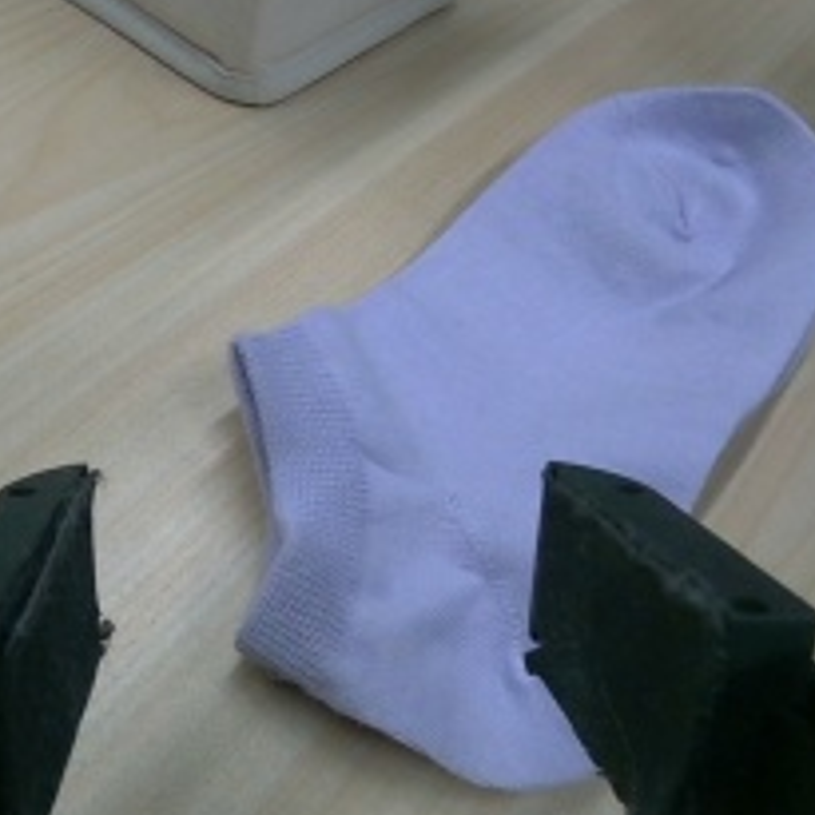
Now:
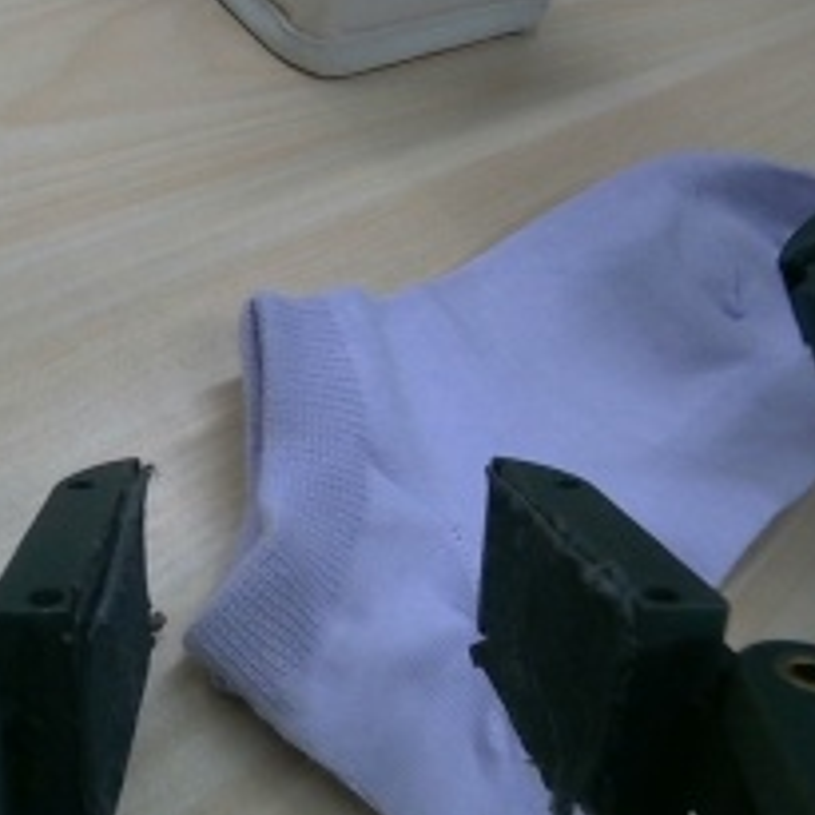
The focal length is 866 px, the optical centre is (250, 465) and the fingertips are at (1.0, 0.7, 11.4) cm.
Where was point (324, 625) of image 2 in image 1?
[350, 609]
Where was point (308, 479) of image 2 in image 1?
[314, 486]
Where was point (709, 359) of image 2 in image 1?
[665, 288]
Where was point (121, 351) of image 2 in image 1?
[134, 406]
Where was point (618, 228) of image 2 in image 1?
[558, 183]
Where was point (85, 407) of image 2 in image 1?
[114, 463]
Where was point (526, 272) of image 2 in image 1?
[479, 245]
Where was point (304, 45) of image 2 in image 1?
[239, 82]
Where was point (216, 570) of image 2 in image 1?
[252, 580]
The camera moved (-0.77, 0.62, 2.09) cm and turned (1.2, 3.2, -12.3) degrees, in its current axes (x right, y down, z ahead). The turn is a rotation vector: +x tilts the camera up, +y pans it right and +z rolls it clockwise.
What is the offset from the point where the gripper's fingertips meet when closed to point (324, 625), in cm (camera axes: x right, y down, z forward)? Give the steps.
Match in image 1: (350, 609)
Lens distortion: small
Corrected for the turn = (350, 609) rotated by (-1.2, -3.2, 12.3) degrees = (267, 640)
Parallax in x = 267 - 324 = -57 px
Pixels from centre = 267 - 250 = 17 px
Depth = (focal length × move right - pixels from centre × move ahead) / parallax = (866 × (-0.77) - 17 × 2.09) / (-57) = (-666.82 - 35.53) / (-57) = -702.35 / (-57) = 12.3 cm
Right of the camera = (x - centre x) × depth / focal length = (324 - 250) × 12.3 / 866 = 1.1 cm
Down from the camera = (y - centre y) × depth / focal length = (625 - 465) × 12.3 / 866 = 2.3 cm
Offset = (right, down, depth) - fingertips = (1.1, 2.3, 12.3) - (1.0, 0.7, 11.4) = (0.1, 1.6, 0.9) cm
Between the fingers? maybe
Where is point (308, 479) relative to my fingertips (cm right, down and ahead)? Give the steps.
Match in image 1: (314, 486)
Lens distortion: small
Corrected for the turn = (314, 486) rotated by (-1.2, -3.2, 12.3) degrees = (258, 512)
Parallax in x = 258 - 308 = -50 px
Pixels from centre = 258 - 250 = 8 px
Depth = (focal length × move right - pixels from centre × move ahead) / parallax = (866 × (-0.77) - 8 × 2.09) / (-50) = (-666.82 - 16.72) / (-50) = -683.54 / (-50) = 13.7 cm
Right of the camera = (x - centre x) × depth / focal length = (308 - 250) × 13.7 / 866 = 0.9 cm
Down from the camera = (y - centre y) × depth / focal length = (479 - 465) × 13.7 / 866 = 0.2 cm
Offset = (right, down, depth) - fingertips = (0.9, 0.2, 13.7) - (1.0, 0.7, 11.4) = (-0.1, -0.5, 2.3) cm
Between the fingers? no
